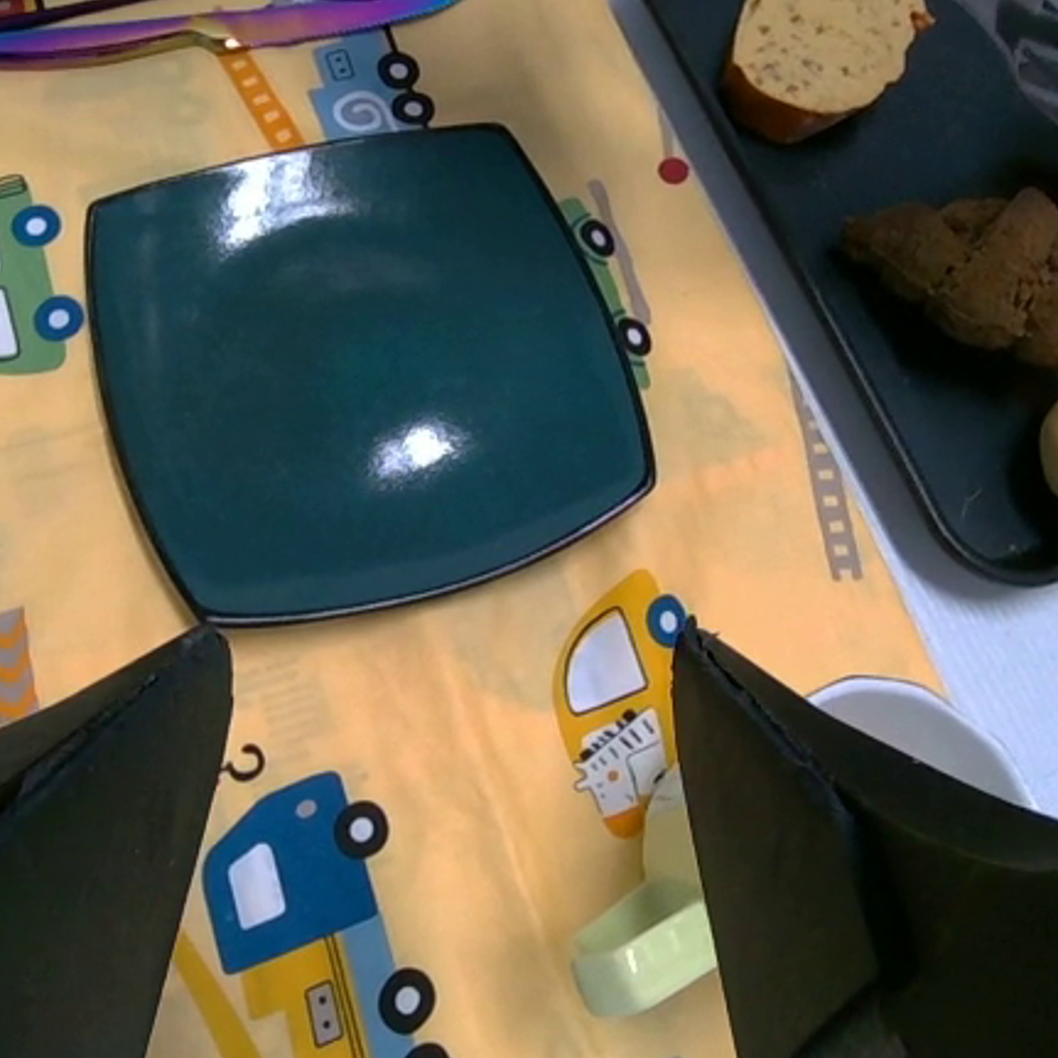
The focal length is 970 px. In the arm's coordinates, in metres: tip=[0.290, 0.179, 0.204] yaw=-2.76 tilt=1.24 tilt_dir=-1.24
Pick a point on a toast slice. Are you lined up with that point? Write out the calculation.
Toast slice: pixel (830, 20)
Where the gripper would land if it went straight down: (390, 783)
Gap right in the picture ≈ 0.180 m
Gap up in the picture ≈ 0.332 m
Picture right, in the arm's axes = (cos(yaw), sin(yaw)) = (cos(-2.76), sin(-2.76)) = (-0.928, -0.372)
Picture up, in the arm's axes = (-sin(yaw), cos(yaw)) = (0.372, -0.928)
Move = gap right * picture right + gap up * picture up = 0.180 * (-0.928, -0.372) + 0.332 * (0.372, -0.928) = (-0.044, -0.375) m
Target = tip + move = (0.290, 0.179) + (-0.044, -0.375) = (0.246, -0.196) m
Distance to move = sqrt((-0.044)^2 + (-0.375)^2) = 0.378 m
Lined up (within 0.02 m)? 0.378 >= 0.02, so no
